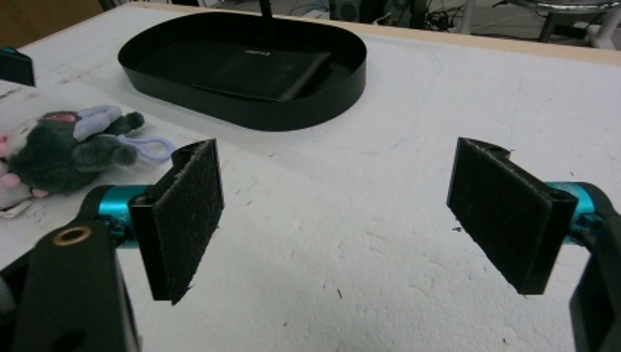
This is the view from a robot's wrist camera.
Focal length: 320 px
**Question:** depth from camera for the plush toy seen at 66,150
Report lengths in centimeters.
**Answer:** 21.9

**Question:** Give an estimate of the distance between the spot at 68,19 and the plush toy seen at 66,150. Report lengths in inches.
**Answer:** 74.8

